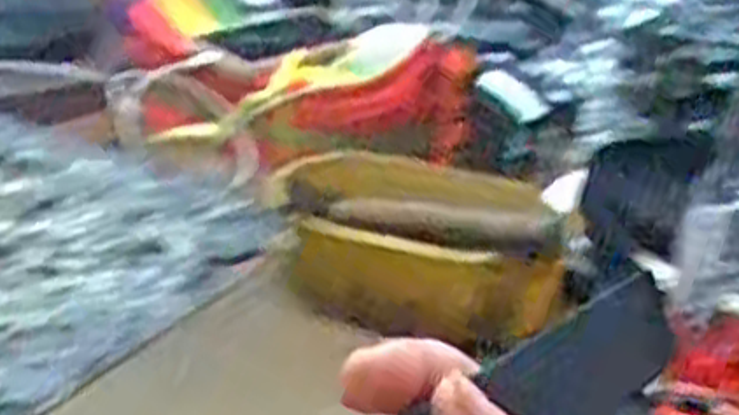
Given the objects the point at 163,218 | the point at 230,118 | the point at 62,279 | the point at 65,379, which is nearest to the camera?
the point at 65,379

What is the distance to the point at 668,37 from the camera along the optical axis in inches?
35.82

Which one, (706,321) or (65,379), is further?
(706,321)

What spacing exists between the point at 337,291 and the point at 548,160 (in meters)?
0.333

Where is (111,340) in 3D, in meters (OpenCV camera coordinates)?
(-0.085, 0.044, 0.399)

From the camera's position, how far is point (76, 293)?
0.422m

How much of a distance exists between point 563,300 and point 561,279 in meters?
0.013

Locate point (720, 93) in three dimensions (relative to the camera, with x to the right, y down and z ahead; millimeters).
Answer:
(271, -88, 935)

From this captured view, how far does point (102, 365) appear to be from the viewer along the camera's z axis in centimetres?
39.1

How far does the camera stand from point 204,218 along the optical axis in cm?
47.3

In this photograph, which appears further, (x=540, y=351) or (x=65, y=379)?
(x=540, y=351)

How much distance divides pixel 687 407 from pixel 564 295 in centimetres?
9.3

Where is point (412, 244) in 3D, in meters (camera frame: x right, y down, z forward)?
(0.025, 0.021, 0.694)

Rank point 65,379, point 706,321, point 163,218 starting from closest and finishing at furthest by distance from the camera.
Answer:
point 65,379, point 163,218, point 706,321

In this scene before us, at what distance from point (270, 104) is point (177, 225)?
0.426m

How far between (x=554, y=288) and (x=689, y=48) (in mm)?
306

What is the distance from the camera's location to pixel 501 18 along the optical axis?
3.237 feet

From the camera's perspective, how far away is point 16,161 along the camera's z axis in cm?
50.7

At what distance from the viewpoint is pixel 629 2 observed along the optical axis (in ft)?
2.941

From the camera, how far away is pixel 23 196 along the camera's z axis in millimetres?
481

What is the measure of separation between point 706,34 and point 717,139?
0.088 meters

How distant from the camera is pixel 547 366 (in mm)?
726

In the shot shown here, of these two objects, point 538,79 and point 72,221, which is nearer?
point 72,221
